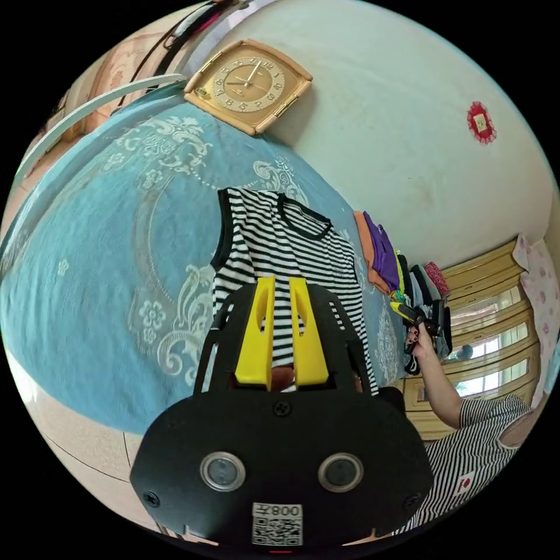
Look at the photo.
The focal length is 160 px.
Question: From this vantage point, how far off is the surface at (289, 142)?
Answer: about 54.4 cm

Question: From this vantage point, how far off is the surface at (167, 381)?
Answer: about 15.3 cm

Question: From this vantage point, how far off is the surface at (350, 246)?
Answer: about 60.6 cm

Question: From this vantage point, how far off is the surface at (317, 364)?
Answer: about 6.7 cm

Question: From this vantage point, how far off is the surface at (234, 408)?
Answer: about 4.6 cm

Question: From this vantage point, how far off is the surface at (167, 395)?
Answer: about 14.6 cm

